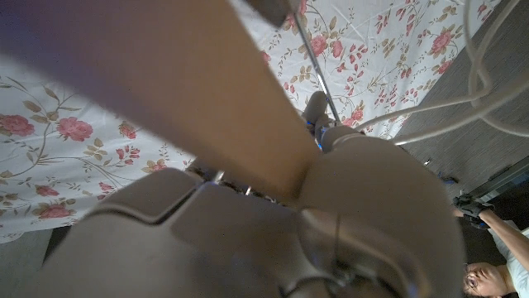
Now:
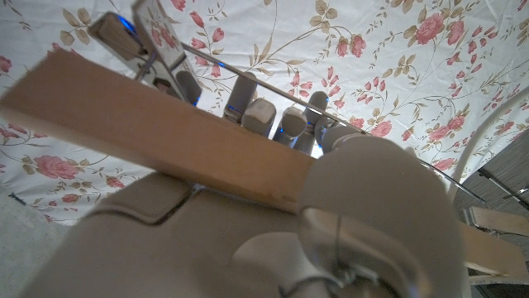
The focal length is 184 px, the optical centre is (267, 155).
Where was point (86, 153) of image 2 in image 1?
[7, 164]
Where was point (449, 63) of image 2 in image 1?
[339, 71]
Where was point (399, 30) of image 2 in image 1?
[294, 47]
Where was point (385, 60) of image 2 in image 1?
[289, 70]
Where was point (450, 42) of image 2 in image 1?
[335, 56]
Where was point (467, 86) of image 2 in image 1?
[357, 87]
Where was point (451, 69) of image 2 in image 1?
[342, 75]
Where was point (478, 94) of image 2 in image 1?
[367, 93]
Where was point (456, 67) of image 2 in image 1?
[345, 73]
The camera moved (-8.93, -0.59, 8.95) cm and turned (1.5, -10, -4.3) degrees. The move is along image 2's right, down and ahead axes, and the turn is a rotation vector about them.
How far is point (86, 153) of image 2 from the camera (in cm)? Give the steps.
In image 1: (7, 164)
Lens distortion: small
Without the rotation = (7, 164) rotated by (-1.5, 10, 4.3) degrees = (85, 152)
Shift in x = 85 - 86 = -1 px, too small to triangulate
Depth by eye ≈ 42.9 cm
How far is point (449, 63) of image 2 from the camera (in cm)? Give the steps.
In image 1: (339, 71)
Lens distortion: small, but non-square pixels can throw off triangulation
Depth by eye ≈ 41.4 cm
